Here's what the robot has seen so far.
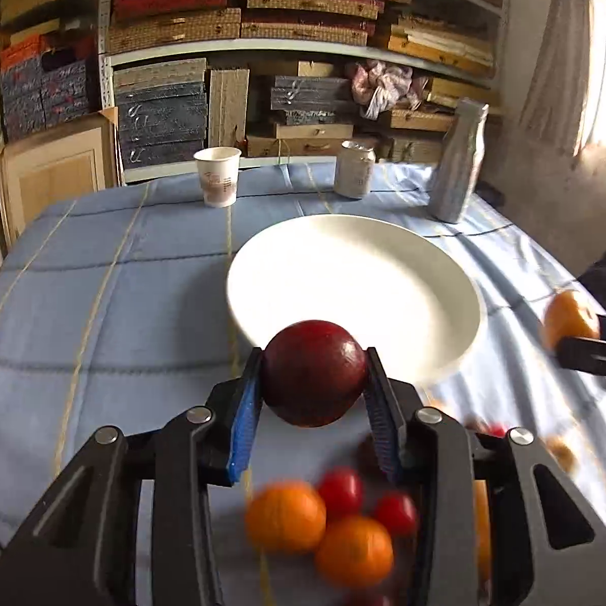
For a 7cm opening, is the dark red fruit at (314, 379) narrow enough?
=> Yep
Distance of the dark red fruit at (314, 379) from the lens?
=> Approximately 9.9cm.
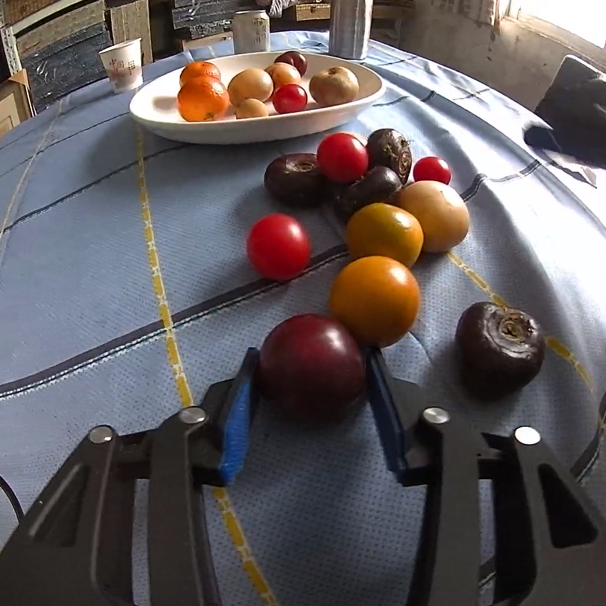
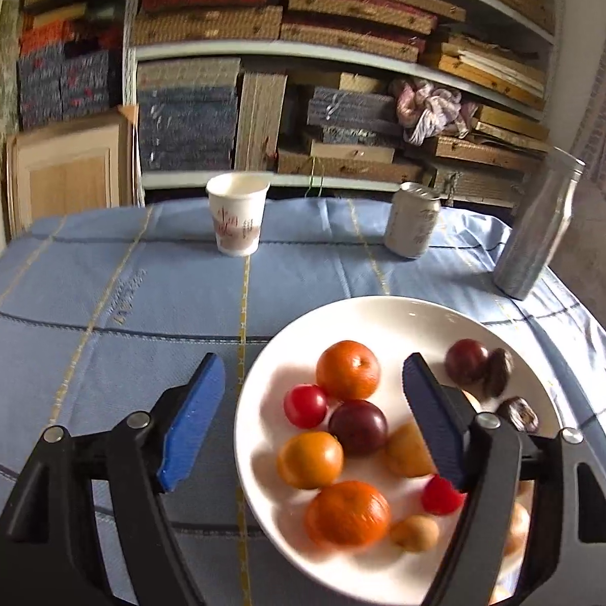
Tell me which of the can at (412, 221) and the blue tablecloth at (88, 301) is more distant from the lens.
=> The can lies farther out.
